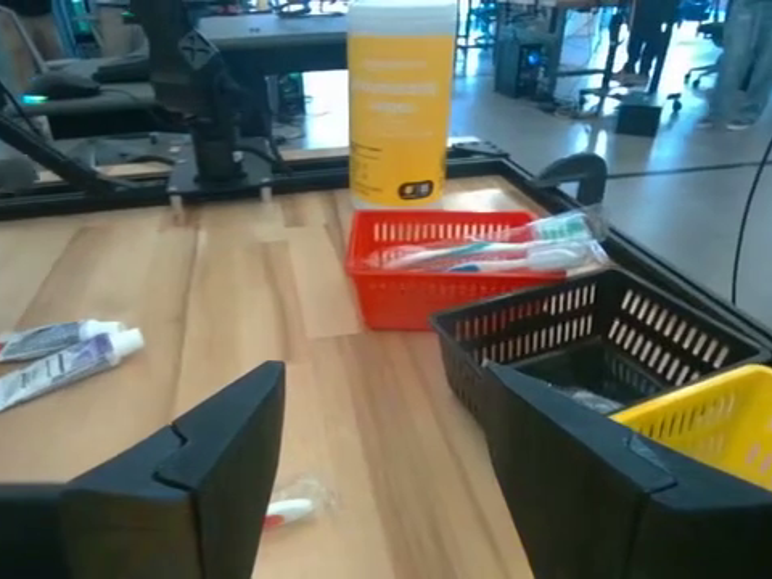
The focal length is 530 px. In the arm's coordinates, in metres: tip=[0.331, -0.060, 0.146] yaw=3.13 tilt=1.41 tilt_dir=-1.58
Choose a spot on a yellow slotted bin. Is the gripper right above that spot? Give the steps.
Yellow slotted bin: pixel (743, 420)
Spot straight below the gripper: below the picture
Offset right in the picture ≈ 0.192 m
Offset up in the picture ≈ 0.115 m
Picture right, in the arm's axes = (cos(yaw), sin(yaw)) = (cos(3.13), sin(3.13)) = (-1.000, 0.012)
Picture up, in the arm's axes = (-sin(yaw), cos(yaw)) = (-0.012, -1.000)
Move = offset right × picture right + offset up × picture up = 0.192 × (-1.000, 0.012) + 0.115 × (-0.012, -1.000) = (-0.193, -0.113) m
New position = tip + move = (0.331, -0.060) + (-0.193, -0.113) = (0.138, -0.173) m
Length of the move = √((-0.193)² + (-0.113)²) = 0.224 m
Lined up (within 0.02 m)? 0.224 ≥ 0.02, so no
